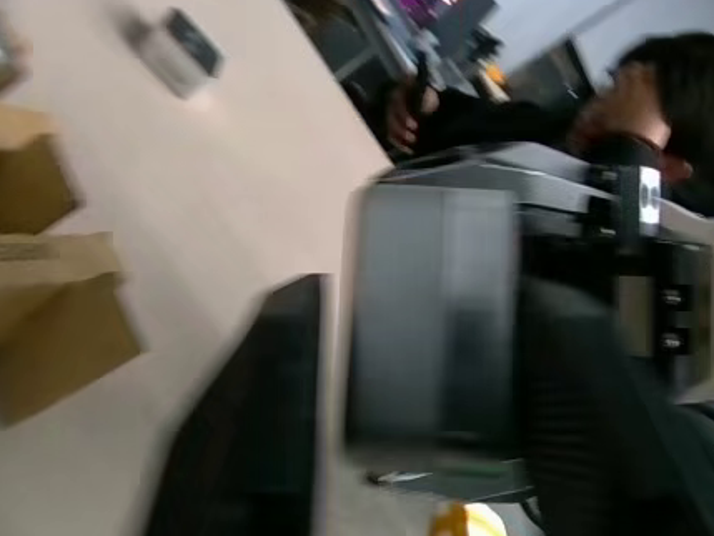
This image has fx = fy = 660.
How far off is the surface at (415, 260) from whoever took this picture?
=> Depth: 0.089 meters.
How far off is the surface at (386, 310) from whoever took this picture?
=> Depth: 0.087 meters.
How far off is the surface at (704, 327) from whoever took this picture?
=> Depth: 0.162 meters.
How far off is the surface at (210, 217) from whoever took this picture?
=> Depth: 0.329 meters.
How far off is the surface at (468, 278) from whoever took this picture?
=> Depth: 0.088 meters.
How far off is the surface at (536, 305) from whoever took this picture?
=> Depth: 0.083 meters.
